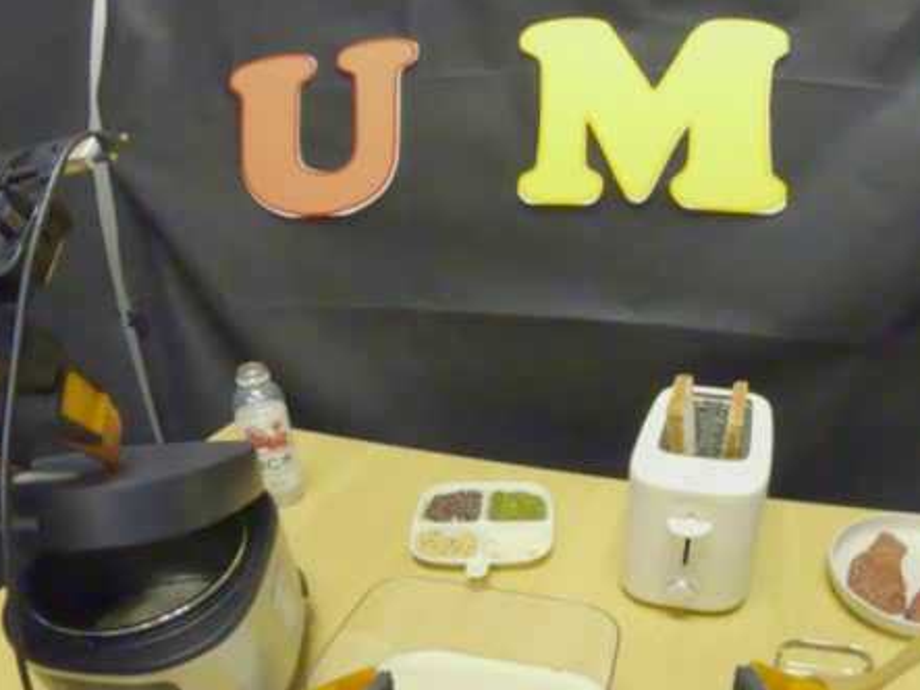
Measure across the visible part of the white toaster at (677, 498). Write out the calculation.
True span ≈ 11.6 cm
Edge pixels: (629, 495), (762, 505)
Span in pixels = √((762 − 629)² + (505 − 495)²) = 133 px
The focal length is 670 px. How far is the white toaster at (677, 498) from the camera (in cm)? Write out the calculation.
Depth = focal length × true span ÷ span in pixels = 670 × 11.6 ÷ 133 = 58.4 cm
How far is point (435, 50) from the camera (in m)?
0.774
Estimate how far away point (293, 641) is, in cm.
46.2
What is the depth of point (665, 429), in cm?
63.5
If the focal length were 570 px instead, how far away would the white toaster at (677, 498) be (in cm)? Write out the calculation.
Depth = focal length × true span ÷ span in pixels = 570 × 11.6 ÷ 133 = 49.7 cm
